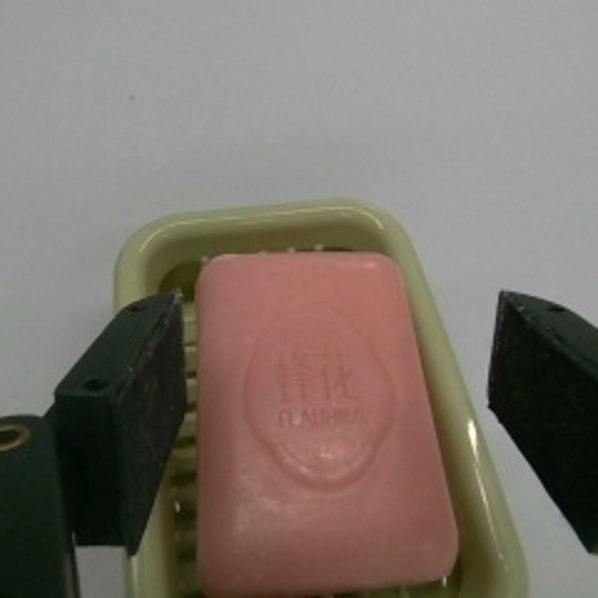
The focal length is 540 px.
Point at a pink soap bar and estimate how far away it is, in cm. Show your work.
Pixel: (320, 422)
Edge pixels: (197, 428), (431, 415)
Span in pixels = √((431 − 197)² + (428 − 415)²) = 234 px
Physical span ≈ 4.8 cm
Distance from the camera = focal length × physical span / span in pixels = 540 × 4.8 / 234 = 11.1 cm
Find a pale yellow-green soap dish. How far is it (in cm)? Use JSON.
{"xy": [277, 223], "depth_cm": 15.7}
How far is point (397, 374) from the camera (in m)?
0.116
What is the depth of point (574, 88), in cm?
24.0
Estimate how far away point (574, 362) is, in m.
0.075
